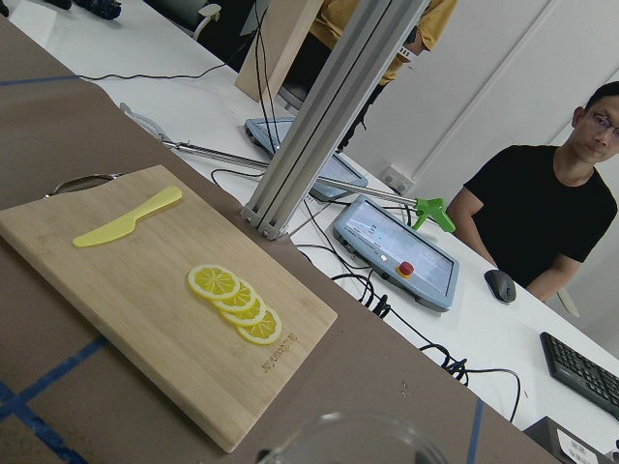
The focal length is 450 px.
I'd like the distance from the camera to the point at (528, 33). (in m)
2.047 metres.

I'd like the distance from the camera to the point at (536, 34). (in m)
2.041 metres.

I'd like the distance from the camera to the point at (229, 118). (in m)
1.126 metres.

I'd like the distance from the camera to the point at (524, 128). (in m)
2.211 metres.

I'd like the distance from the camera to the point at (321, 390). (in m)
0.507 metres.

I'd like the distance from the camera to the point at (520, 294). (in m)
1.215 metres.

